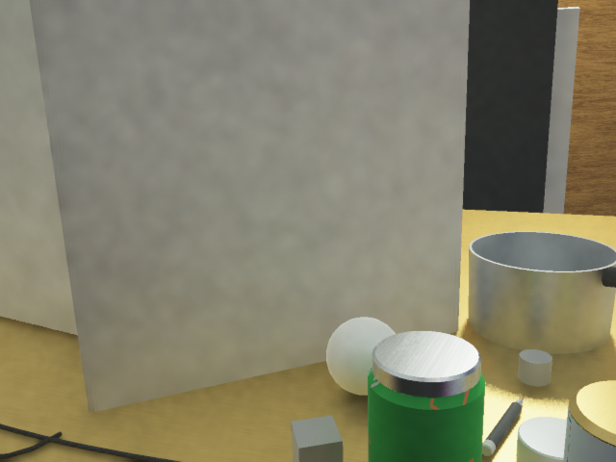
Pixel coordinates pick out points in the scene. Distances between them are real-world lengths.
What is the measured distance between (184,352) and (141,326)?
0.05 m

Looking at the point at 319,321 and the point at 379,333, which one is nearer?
the point at 379,333

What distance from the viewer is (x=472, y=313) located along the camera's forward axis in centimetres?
69.1

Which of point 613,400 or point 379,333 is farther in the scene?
point 379,333

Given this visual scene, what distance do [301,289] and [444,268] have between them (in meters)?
0.17

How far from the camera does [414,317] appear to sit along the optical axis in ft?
2.16

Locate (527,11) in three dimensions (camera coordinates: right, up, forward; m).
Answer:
(0.638, 0.638, 1.650)

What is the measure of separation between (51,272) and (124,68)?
32.5 centimetres

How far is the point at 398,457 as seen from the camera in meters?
0.39

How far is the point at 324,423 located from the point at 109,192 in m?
0.27

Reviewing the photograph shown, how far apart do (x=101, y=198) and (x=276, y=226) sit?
0.530ft

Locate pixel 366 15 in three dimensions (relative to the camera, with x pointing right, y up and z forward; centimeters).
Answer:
(5.6, 20.8, 55.9)

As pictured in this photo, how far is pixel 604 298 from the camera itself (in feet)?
2.02

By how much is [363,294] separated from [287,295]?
0.09 meters

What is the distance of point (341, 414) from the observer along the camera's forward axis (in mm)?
528

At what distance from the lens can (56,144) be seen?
494mm

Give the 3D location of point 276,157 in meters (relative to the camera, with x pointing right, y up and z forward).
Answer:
(-0.030, 0.070, 0.559)

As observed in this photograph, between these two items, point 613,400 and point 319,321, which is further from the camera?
point 319,321

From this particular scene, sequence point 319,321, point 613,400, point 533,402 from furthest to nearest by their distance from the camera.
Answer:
point 319,321 > point 533,402 > point 613,400

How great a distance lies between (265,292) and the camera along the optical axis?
58.6 centimetres

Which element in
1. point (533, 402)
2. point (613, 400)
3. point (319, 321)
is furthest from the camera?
point (319, 321)

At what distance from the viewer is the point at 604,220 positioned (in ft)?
3.86

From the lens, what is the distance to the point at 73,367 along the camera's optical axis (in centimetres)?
64.2
